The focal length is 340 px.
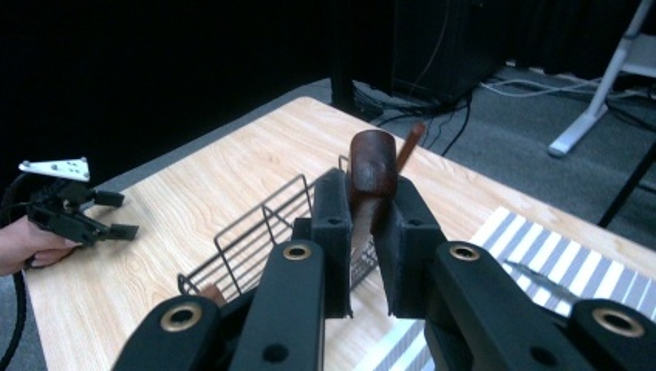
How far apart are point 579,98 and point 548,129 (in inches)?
14.46

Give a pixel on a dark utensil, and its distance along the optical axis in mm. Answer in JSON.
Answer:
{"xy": [542, 279], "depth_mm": 396}

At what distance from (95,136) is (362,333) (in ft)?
2.62

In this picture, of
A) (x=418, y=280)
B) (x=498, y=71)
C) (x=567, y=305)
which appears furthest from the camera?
(x=498, y=71)

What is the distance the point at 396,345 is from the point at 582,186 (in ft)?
4.39

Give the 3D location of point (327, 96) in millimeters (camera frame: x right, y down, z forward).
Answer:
(-1, -529, 2008)

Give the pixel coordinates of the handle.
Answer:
(372,166)

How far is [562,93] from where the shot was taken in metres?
1.80

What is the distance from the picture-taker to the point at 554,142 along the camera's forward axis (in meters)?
1.46

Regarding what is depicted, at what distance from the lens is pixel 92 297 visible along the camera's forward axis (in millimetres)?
444

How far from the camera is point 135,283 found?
1.488ft

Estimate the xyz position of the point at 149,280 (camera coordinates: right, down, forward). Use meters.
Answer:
(-0.242, 0.130, 0.455)

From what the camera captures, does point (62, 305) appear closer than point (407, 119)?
Yes

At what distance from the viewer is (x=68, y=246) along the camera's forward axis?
46.9cm

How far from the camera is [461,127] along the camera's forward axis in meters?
1.67

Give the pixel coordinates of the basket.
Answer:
(254,240)

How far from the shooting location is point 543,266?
16.13 inches

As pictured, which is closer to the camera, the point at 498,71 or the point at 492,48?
the point at 492,48

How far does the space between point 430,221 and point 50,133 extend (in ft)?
3.06

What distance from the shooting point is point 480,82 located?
1922mm
